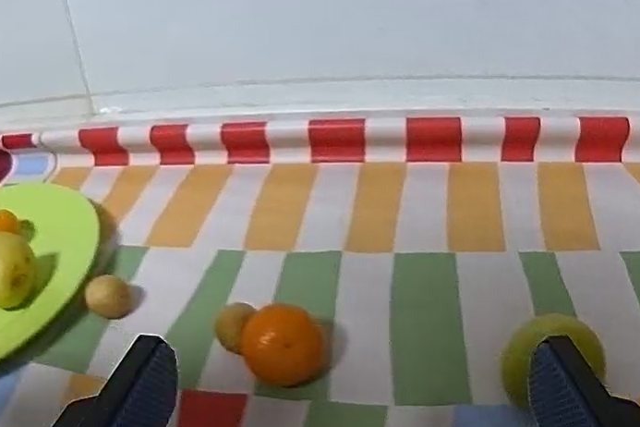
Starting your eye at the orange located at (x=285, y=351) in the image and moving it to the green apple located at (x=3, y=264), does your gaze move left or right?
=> left
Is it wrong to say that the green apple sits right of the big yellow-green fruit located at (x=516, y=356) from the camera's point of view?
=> yes
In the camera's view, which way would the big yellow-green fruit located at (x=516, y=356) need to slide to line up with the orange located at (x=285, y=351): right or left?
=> left
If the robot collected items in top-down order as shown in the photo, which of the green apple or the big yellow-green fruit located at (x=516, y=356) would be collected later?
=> the big yellow-green fruit
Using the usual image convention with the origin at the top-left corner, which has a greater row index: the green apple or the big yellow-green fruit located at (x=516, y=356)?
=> the big yellow-green fruit
